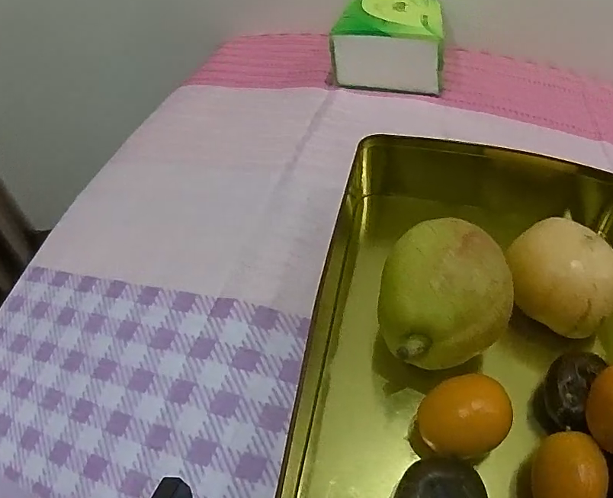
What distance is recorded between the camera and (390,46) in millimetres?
374

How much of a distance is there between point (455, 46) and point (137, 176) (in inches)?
14.09

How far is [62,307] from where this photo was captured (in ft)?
0.88

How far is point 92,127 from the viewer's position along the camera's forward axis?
0.72m

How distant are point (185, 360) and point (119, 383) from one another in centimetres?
3.9

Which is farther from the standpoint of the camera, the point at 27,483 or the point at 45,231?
the point at 45,231

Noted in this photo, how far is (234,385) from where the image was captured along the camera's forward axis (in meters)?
0.22

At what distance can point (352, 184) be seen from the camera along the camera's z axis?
0.813ft

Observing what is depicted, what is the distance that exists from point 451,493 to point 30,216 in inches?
44.43

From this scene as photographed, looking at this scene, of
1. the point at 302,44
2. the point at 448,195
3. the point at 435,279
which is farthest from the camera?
the point at 302,44

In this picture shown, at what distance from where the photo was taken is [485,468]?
0.18 m

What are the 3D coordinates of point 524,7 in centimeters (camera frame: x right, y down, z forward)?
(22.0, -26.9, 41.0)

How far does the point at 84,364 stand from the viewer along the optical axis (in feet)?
0.78

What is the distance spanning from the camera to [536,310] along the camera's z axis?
0.691ft

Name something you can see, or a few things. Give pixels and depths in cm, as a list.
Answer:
- tablecloth [170, 274]: 27.4 cm

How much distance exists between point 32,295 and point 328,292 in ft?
0.68

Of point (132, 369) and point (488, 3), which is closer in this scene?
point (132, 369)

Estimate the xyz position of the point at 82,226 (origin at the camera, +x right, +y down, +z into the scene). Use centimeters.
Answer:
(-16.4, -2.4, 32.0)
